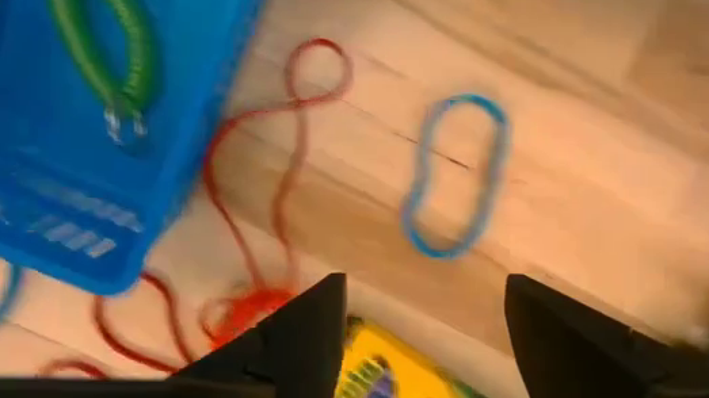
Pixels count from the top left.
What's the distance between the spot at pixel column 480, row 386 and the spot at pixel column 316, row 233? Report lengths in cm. 10.5 cm
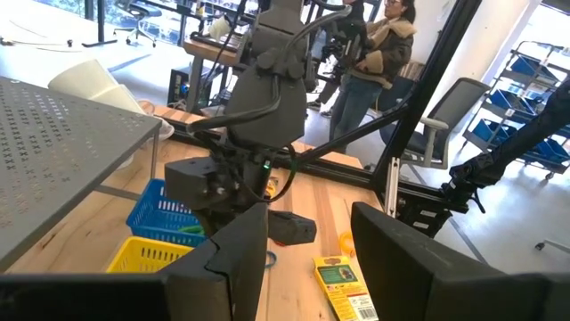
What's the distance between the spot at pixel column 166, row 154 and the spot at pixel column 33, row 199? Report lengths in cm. 40.8 cm
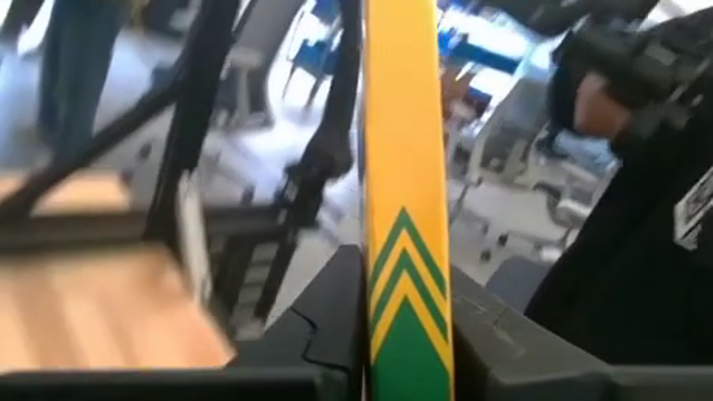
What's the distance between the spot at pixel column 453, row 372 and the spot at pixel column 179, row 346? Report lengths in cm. 51.9 cm
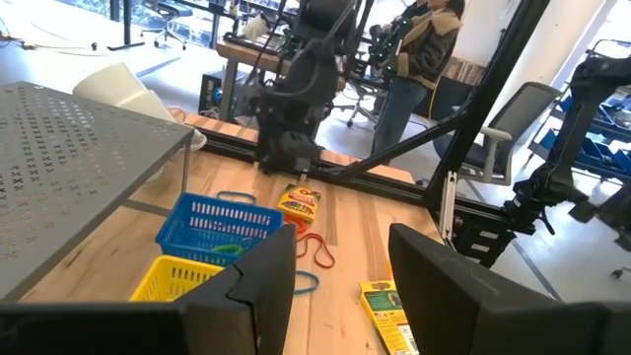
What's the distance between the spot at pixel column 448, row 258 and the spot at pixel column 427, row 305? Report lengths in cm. 1.3 cm
